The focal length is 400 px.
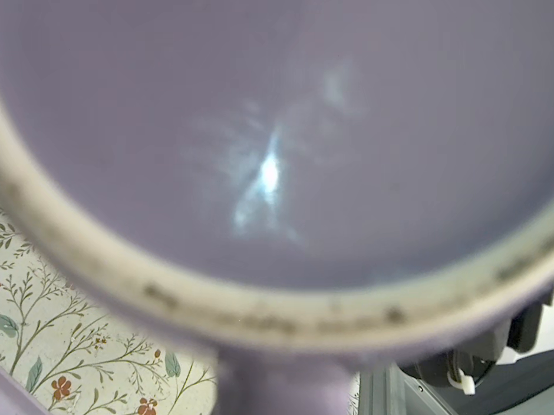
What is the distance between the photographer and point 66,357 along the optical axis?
0.332 metres

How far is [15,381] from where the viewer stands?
0.927 feet

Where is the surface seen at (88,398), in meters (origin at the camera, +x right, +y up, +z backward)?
(-0.152, -0.142, -0.326)

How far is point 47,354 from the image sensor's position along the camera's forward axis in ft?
1.062

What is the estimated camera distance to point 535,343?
0.860 feet

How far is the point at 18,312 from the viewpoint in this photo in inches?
12.78

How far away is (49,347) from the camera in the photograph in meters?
0.327

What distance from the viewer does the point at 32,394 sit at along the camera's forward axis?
0.984ft

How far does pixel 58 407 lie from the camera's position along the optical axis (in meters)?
0.307

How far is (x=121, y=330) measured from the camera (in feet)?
1.250
